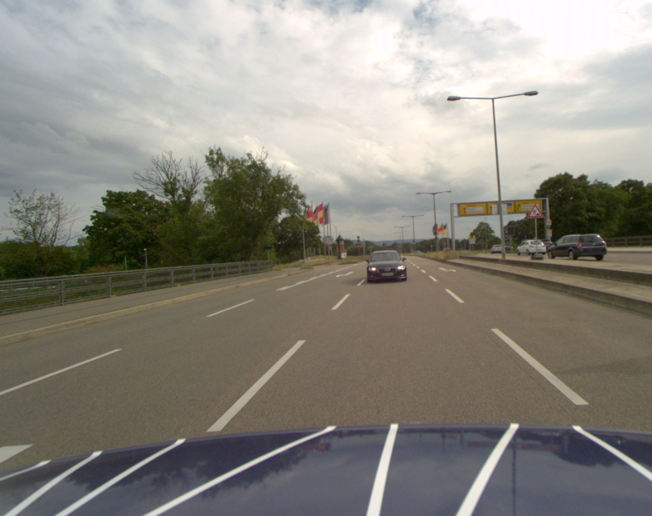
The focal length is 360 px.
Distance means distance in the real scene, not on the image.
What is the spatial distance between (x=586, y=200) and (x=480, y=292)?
47.4 metres

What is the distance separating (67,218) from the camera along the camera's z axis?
57.9 metres

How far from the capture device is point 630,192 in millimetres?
53782

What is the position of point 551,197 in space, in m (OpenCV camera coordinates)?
(33.71, -8.92, 47.48)

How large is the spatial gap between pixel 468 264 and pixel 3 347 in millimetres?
22176

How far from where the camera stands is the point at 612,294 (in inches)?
294

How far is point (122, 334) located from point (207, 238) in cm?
2006

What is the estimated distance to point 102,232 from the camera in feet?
186

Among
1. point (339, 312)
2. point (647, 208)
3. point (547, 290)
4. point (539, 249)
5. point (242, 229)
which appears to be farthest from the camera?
point (647, 208)

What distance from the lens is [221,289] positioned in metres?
18.5

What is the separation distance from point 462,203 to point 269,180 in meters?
25.4

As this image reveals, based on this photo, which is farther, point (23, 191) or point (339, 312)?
point (23, 191)

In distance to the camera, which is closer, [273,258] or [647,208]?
[273,258]

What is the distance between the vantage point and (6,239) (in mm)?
53485

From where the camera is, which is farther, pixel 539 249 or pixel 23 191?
pixel 23 191

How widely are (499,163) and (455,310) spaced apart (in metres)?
15.4

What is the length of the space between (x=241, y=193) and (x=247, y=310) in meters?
19.0

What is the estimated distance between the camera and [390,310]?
903cm

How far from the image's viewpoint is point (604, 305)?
285 inches

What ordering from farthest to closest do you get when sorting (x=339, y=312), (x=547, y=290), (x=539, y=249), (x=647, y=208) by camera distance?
(x=647, y=208), (x=539, y=249), (x=547, y=290), (x=339, y=312)

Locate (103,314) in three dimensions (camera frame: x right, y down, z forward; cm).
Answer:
(-649, 168, 1239)

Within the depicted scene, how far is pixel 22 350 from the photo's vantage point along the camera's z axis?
29.2 feet

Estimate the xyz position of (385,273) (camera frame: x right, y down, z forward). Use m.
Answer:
(2.65, 0.63, 14.95)
